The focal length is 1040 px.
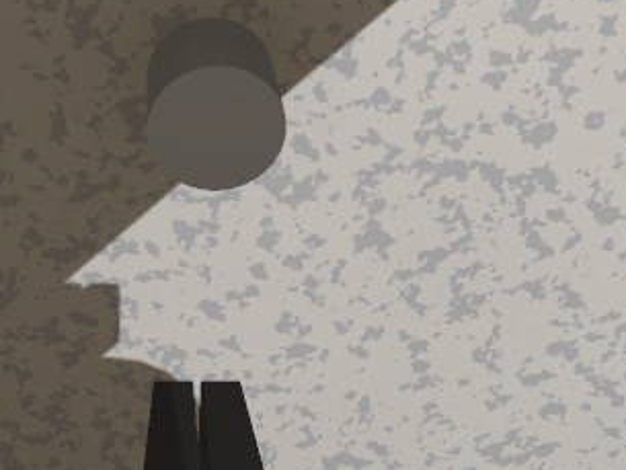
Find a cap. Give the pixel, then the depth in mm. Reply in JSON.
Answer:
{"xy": [214, 105], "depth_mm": 154}

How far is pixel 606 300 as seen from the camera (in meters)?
0.210

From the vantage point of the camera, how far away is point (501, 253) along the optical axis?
200 millimetres

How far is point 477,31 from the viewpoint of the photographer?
174mm

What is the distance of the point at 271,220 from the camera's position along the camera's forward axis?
18.9 centimetres
